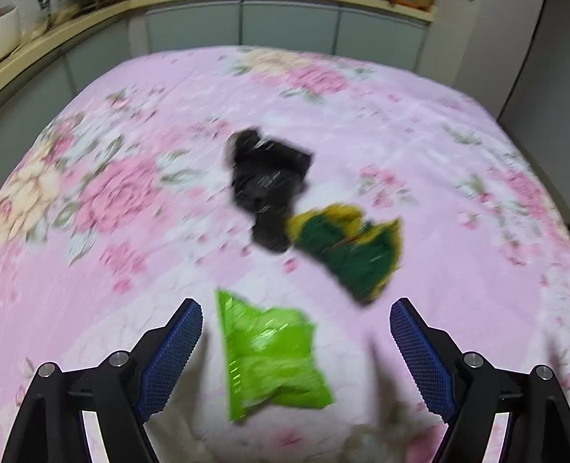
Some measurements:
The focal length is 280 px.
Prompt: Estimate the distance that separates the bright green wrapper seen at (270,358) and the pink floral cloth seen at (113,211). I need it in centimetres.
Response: ~15.5 centimetres

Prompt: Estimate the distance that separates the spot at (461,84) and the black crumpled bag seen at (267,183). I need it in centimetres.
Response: ~102.0 centimetres

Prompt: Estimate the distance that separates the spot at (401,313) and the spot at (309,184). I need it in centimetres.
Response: ~12.9 centimetres

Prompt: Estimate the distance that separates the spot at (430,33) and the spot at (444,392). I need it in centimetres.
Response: ~125.0 centimetres

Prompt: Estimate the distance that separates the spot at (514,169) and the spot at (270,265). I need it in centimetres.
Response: ~31.8 centimetres

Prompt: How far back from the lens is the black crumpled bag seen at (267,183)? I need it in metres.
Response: ~0.162 metres

